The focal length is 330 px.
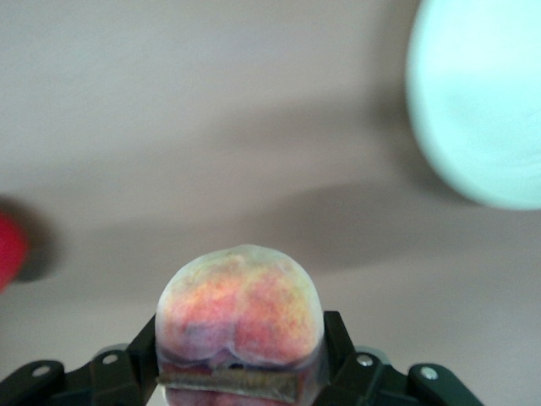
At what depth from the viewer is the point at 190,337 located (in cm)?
11.1

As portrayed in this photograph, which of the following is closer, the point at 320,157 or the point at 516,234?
the point at 320,157

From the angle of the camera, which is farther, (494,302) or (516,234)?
(494,302)

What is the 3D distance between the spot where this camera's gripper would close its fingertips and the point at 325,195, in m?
0.14

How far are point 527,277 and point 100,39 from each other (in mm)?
415

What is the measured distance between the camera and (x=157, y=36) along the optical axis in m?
0.22

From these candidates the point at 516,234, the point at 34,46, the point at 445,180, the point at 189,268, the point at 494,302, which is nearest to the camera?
the point at 189,268

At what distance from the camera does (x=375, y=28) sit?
0.23 m

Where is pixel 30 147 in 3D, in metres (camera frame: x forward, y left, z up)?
(0.246, 0.184, 0.043)

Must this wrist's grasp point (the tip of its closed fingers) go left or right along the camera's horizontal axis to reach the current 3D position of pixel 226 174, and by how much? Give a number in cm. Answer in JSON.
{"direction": "left", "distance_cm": 2.6}

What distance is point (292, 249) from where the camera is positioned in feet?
0.94

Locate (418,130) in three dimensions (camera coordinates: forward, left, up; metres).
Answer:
(0.255, -0.114, 0.058)

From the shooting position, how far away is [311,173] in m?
0.27

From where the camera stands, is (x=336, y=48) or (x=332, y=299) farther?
(x=332, y=299)

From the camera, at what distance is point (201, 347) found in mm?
110

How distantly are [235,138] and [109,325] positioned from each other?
0.704 ft

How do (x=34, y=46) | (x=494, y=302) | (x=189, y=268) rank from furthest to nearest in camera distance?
(x=494, y=302) > (x=34, y=46) > (x=189, y=268)

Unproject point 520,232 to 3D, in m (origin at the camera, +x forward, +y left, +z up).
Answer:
(0.293, -0.224, -0.025)

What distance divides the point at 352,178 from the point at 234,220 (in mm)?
104

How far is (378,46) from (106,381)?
249 mm

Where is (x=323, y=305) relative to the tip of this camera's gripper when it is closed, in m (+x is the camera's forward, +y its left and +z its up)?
(0.148, -0.059, -0.037)

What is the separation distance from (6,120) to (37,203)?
0.215 ft

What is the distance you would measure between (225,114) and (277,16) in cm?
7.6

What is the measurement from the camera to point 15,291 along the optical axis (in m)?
0.29

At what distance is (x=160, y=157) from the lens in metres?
0.25

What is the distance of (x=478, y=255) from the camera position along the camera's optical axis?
0.30 metres

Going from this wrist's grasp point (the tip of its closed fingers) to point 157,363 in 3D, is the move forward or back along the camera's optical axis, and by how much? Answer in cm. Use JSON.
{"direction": "back", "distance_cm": 3.6}
